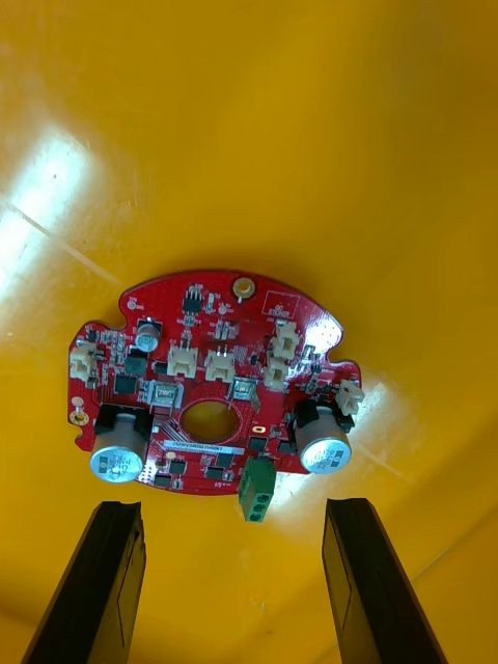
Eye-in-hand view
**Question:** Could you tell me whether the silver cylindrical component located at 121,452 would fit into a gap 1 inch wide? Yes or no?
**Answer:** yes

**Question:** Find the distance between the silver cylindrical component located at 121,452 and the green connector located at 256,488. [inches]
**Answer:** 1.8

